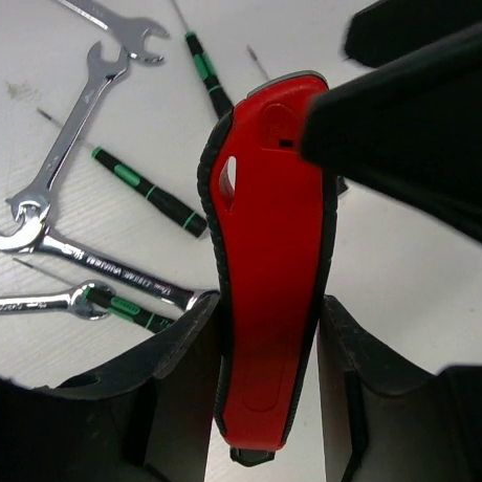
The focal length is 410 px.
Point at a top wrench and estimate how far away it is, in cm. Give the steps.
Pixel: (104, 72)
Edge pixels: (31, 205), (107, 61)
Size in the image = √((107 - 31)² + (205 - 61)²) = 163 px
True size ≈ 12.1 cm
Distance from the camera = focal length · true size / size in the image = 410 · 12.1 / 163 = 30.4 cm
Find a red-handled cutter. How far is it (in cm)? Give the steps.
Pixel: (271, 220)
Edge pixels: (219, 273), (329, 264)
Size in the image = √((329 - 219)² + (273 - 264)²) = 110 px
True size ≈ 3.3 cm
Distance from the camera = focal length · true size / size in the image = 410 · 3.3 / 110 = 12.3 cm
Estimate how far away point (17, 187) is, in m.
0.286
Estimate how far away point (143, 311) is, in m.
0.295
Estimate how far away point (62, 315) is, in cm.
28.9
